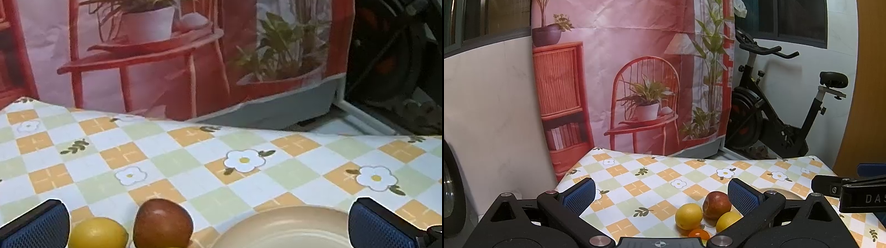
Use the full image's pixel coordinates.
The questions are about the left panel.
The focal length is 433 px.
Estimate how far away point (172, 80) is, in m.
1.062
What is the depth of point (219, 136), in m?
0.588
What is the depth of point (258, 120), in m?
1.261
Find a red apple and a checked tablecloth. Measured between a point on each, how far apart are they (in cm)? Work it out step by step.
Red apple: at (163, 223), depth ≈ 36.7 cm
Checked tablecloth: at (287, 160), depth ≈ 53.0 cm
Gap in the image plane ≈ 13.8 cm
Depth gap = 53.0 - 36.7 = 16.3 cm
Distance = sqrt(gap in the image plane^2 + depth gap^2) = sqrt(13.8^2 + 16.3^2) = 21.4 cm
